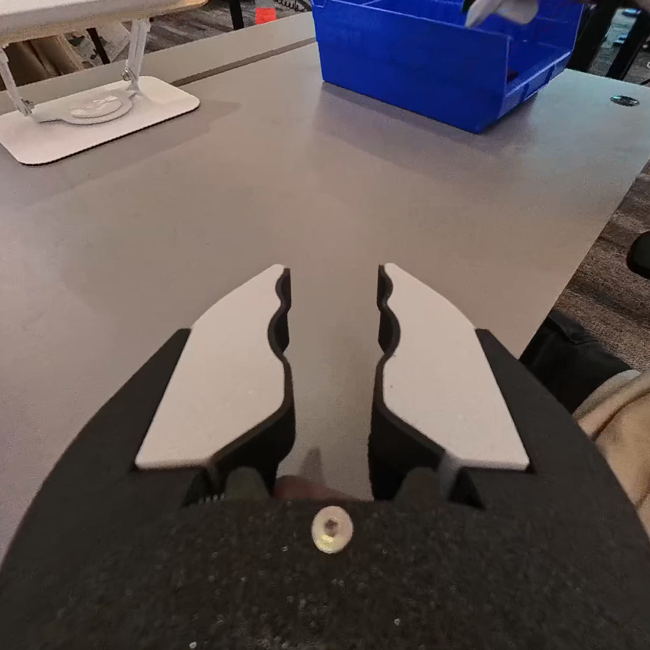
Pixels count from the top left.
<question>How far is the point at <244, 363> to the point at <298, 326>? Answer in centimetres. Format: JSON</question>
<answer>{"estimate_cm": 15.6}</answer>
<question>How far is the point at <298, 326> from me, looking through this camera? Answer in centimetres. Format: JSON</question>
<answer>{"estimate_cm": 24.0}</answer>
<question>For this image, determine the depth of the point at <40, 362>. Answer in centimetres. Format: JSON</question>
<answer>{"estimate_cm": 23.2}</answer>
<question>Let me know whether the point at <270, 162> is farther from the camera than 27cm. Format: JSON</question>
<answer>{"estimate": true}</answer>
